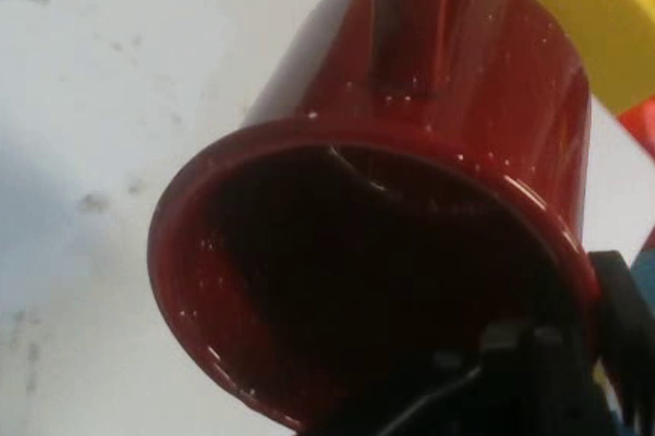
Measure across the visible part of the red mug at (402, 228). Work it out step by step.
True span ~ 10.4 cm
Edges: (258, 410), (561, 28)
Span in the image = sqrt((561 - 258)**2 + (410 - 28)**2) = 488 px
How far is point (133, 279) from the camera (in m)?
0.408
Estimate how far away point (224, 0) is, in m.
0.497
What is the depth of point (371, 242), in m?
0.230
